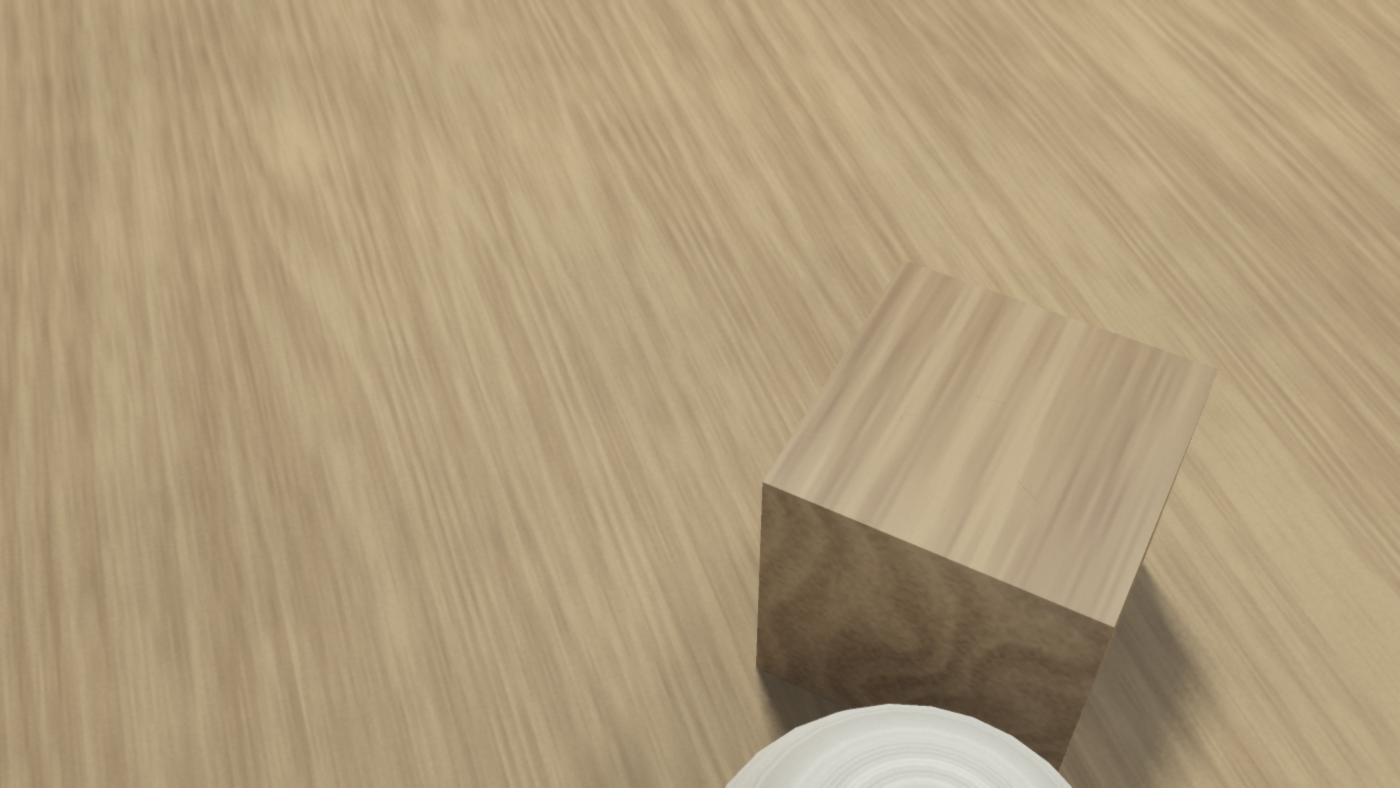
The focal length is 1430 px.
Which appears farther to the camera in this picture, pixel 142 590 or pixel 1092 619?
pixel 142 590

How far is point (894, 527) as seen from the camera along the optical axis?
0.19 metres

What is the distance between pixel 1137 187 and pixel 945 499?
0.15 meters

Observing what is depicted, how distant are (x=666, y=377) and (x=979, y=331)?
0.08m

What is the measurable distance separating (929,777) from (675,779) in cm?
6.9

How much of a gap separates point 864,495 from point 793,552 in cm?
1.6

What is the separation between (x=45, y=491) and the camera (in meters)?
0.26

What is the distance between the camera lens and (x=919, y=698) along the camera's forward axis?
21.7cm

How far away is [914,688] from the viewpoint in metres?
0.21

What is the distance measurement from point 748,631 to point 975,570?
0.06 metres

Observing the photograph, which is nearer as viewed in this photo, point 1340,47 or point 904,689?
point 904,689

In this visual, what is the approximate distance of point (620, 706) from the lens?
0.23 m

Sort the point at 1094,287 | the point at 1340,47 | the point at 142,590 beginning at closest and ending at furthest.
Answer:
1. the point at 142,590
2. the point at 1094,287
3. the point at 1340,47

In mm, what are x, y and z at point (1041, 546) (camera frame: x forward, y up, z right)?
(190, -20, 45)

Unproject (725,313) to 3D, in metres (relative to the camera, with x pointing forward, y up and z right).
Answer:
(0.289, 0.016, 0.005)

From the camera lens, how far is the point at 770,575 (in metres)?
0.21

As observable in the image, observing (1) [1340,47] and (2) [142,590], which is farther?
(1) [1340,47]

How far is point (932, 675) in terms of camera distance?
0.691 feet

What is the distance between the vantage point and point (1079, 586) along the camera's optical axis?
0.19 meters

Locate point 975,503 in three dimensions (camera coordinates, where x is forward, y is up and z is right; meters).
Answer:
(0.195, -0.015, 0.038)

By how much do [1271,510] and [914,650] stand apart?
87mm

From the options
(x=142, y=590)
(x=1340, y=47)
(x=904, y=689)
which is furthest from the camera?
(x=1340, y=47)

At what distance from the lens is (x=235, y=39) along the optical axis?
353 millimetres
